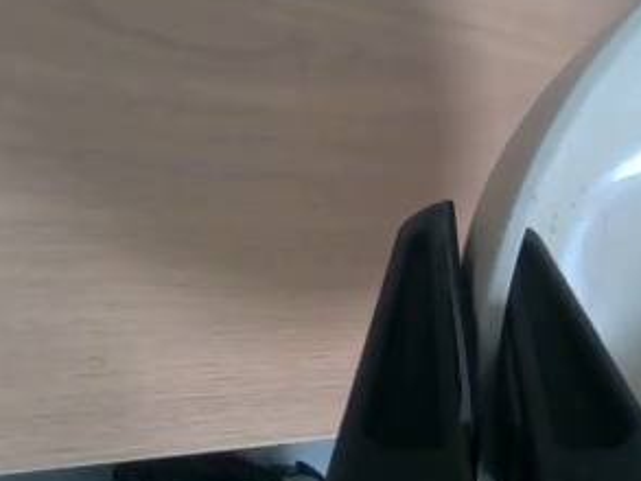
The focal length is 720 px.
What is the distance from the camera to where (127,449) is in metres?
0.16

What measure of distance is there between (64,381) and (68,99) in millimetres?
61

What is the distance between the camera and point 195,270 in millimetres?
172

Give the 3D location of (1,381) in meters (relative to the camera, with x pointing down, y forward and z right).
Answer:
(0.028, 0.151, -0.063)

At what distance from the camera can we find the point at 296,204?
0.612 ft

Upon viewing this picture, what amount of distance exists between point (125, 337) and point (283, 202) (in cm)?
5.1

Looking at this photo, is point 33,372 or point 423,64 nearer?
point 33,372

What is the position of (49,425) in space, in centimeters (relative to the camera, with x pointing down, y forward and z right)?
(3.8, 15.4, -5.5)

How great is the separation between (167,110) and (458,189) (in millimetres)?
87

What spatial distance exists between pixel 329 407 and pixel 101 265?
65 millimetres

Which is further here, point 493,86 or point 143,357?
point 493,86

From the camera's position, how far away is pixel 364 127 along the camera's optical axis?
0.20m

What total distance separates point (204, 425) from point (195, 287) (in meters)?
0.03

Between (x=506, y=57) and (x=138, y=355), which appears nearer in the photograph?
(x=138, y=355)

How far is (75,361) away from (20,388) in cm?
1.1

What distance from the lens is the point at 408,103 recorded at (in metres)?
0.21

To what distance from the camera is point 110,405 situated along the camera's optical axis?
0.16 metres

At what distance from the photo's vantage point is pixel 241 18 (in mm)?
187

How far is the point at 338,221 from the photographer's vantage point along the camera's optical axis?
0.627 feet

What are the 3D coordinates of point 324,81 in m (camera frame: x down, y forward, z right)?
(-0.043, 0.195, 0.002)

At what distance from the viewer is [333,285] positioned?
188 mm
